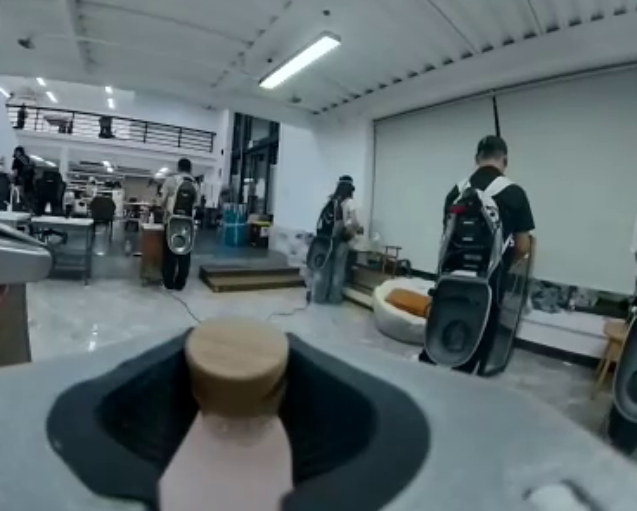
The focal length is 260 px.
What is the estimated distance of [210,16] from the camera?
1.68m

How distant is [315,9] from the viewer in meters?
1.75

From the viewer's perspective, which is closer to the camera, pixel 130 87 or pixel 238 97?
pixel 130 87

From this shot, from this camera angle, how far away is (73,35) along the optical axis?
1.19 m

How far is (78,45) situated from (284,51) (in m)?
2.43

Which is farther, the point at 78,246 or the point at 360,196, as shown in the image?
the point at 360,196

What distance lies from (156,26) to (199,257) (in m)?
3.57

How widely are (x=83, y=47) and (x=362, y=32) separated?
323.6 cm

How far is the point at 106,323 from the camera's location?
6.050ft

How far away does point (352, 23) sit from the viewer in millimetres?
2001

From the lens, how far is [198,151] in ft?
22.32

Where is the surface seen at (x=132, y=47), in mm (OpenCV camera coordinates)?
(-1990, -2351, 1815)

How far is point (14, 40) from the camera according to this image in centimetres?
93.5

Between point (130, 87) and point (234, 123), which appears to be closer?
point (130, 87)

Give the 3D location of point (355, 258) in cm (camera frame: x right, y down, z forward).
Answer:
(55.3, 5.5, 402.5)

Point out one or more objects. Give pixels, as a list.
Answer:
- small container [227,459]

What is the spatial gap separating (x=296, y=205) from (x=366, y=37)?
11.377 ft

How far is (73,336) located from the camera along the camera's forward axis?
147.4cm
